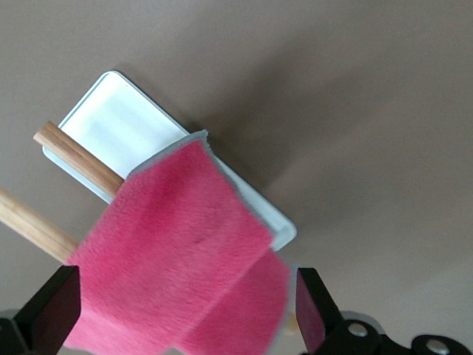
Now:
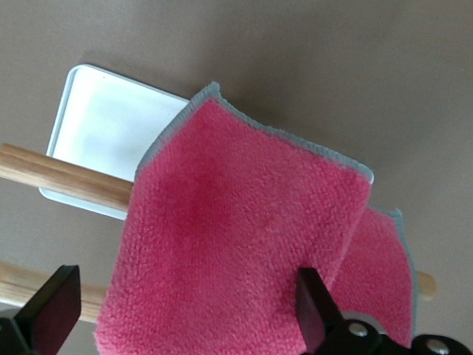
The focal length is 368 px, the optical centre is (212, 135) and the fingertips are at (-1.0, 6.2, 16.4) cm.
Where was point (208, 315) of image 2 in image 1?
[139, 286]
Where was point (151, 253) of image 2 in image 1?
[119, 231]
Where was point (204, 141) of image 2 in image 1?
[182, 169]
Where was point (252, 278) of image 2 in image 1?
[175, 272]
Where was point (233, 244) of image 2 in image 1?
[172, 246]
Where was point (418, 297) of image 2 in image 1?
[282, 329]
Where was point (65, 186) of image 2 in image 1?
[78, 165]
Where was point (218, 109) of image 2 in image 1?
[200, 149]
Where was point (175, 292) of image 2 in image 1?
[123, 263]
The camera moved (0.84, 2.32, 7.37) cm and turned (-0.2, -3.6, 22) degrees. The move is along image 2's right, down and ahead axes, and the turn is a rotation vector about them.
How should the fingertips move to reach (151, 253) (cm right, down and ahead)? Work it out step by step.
Same point in image 1: (119, 231)
Lens distortion: small
With the camera's turn undone = (119, 231) rotated by (0.2, 3.6, -22) degrees = (185, 252)
Parallax in x = 185 - 151 = 34 px
Pixels from centre = 185 - 212 = -27 px
Depth = (focal length × move right - pixels from centre × move ahead) / parallax = (368 × 0.84 - (-27) × 7.37) / 34 = (309.12 - (-198.99)) / 34 = 508.11 / 34 = 14.9 cm
Right of the camera = (x - centre x) × depth / focal length = (151 - 212) × 14.9 / 368 = -2.5 cm
Down from the camera = (y - centre y) × depth / focal length = (253 - 135) × 14.9 / 368 = 4.8 cm
From the fingertips = (right, down, depth) - fingertips = (-2.5, 4.8, 14.9) - (-1.0, 6.2, 16.4) = (-1.5, -1.4, -1.5) cm
Would the fingertips close on that exact spot? maybe
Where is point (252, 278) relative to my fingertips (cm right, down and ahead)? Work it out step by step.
Same point in image 1: (175, 272)
Lens distortion: small, but the point shifts too little to triangulate reliably
Depth by eye ≈ 14.8 cm
Right of the camera = (x - centre x) × depth / focal length = (252 - 212) × 14.8 / 368 = 1.6 cm
Down from the camera = (y - centre y) × depth / focal length = (278 - 135) × 14.8 / 368 = 5.8 cm
From the fingertips = (right, down, depth) - fingertips = (1.6, 5.8, 14.8) - (-1.0, 6.2, 16.4) = (2.6, -0.4, -1.6) cm
Would the fingertips close on that exact spot? maybe
